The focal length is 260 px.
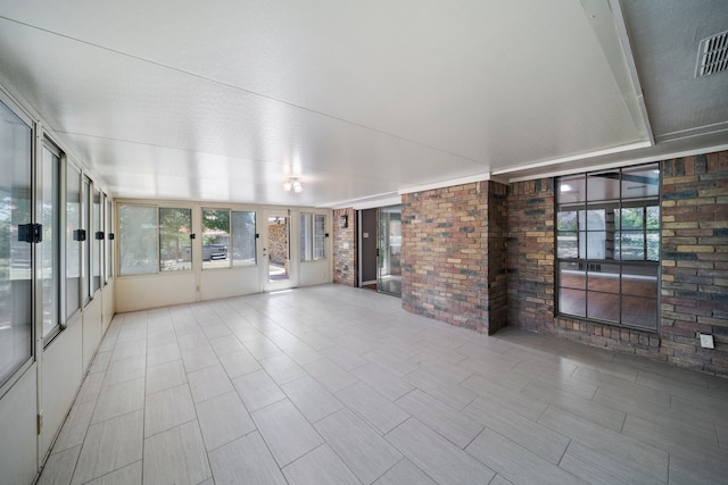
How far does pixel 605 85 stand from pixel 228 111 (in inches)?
95.7

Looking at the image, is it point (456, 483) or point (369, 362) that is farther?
point (369, 362)

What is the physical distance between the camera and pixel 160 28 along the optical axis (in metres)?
1.11

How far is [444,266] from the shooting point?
4.32 m

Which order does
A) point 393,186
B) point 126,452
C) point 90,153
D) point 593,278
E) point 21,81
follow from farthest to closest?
point 593,278, point 393,186, point 90,153, point 126,452, point 21,81

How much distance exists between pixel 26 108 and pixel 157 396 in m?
2.42

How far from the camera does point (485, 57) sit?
1329 mm

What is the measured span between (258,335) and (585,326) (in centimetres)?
446

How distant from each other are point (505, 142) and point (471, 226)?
1608mm

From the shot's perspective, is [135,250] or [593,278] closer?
[135,250]

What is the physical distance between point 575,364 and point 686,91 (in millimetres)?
2664

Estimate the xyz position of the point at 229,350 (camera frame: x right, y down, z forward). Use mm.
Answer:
(-1734, 1390, 3400)

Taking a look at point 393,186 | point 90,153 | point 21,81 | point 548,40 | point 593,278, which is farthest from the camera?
point 593,278

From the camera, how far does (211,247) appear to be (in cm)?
628

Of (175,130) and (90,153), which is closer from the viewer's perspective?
(175,130)

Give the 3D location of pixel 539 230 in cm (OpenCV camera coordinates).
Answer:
(256, -18, 384)

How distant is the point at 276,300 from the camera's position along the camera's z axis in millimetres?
6047

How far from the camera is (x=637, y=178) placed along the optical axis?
3221mm

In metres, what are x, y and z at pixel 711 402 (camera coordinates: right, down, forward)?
(2.95, 1.36, 2.24)

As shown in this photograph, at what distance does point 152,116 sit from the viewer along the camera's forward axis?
6.36 feet

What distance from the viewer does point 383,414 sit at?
216 centimetres

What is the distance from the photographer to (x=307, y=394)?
2428mm

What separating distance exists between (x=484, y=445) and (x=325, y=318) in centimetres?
321
